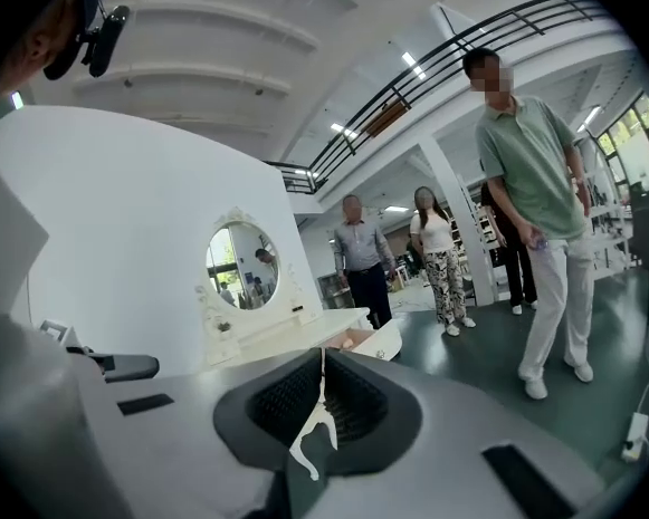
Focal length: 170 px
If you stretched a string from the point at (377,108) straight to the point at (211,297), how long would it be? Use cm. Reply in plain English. Roughly 367.1 cm.
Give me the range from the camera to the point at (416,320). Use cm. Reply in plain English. Around 231.1 cm.
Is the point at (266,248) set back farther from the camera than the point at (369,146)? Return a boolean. False
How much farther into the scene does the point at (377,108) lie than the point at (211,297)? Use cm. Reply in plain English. 156.1 cm behind.
